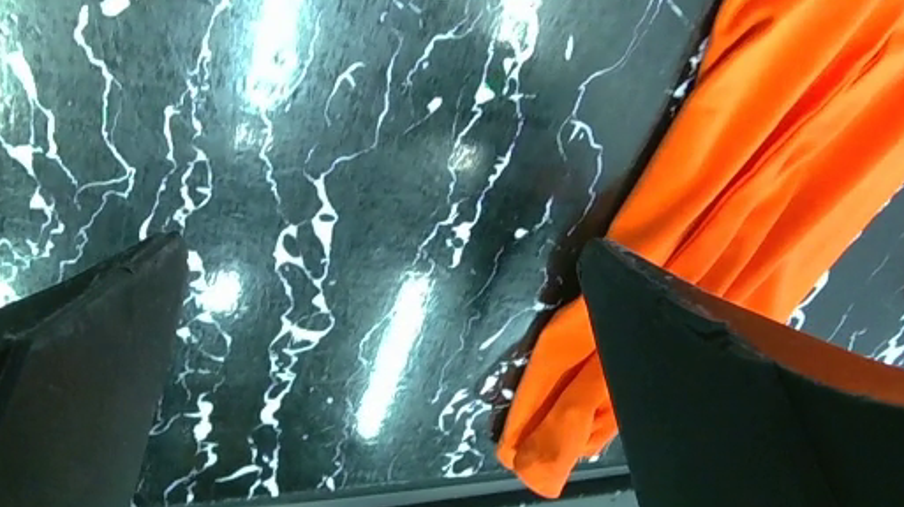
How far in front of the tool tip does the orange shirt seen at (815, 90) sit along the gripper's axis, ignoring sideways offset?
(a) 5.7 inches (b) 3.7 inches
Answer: (a)
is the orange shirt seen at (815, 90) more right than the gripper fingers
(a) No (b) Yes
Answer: (b)
